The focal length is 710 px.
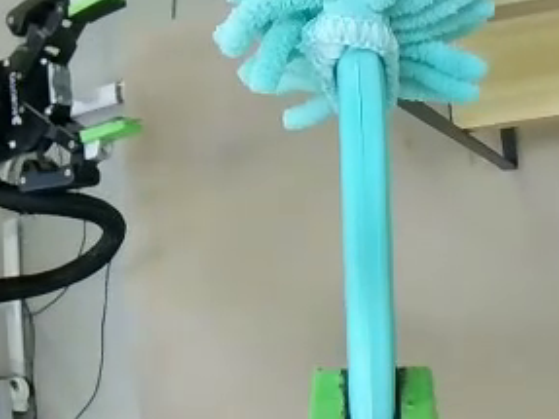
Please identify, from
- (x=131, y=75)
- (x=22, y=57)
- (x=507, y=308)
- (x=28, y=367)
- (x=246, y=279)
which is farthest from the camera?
(x=28, y=367)

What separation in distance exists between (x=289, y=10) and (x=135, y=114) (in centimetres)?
61.8

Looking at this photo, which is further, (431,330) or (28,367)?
(28,367)

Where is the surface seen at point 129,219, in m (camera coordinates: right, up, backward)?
(-0.159, -0.010, -0.734)

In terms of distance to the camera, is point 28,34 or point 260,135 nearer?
point 28,34

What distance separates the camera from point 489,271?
549 mm

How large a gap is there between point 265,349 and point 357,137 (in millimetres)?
533

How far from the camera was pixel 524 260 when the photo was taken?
0.54 metres

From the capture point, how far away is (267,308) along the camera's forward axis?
64.6 cm

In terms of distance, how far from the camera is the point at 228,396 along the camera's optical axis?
2.173ft

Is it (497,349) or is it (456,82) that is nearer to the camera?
(456,82)

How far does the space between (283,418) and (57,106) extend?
0.35 metres

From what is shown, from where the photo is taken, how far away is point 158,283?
711 mm

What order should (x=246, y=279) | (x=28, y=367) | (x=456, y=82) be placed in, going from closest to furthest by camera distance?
1. (x=456, y=82)
2. (x=246, y=279)
3. (x=28, y=367)

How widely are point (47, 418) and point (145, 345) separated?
4.910 ft

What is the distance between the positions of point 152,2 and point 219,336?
1.44 meters

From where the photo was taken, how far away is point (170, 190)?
709mm

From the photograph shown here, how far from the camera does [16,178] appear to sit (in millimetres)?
510

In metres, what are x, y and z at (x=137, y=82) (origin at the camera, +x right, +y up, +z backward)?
(-0.154, 0.136, -0.740)

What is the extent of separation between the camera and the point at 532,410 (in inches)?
20.60

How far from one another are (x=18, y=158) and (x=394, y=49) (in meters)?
0.43

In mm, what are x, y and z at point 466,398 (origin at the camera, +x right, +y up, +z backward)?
(153, -157, -552)

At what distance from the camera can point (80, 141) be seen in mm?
471
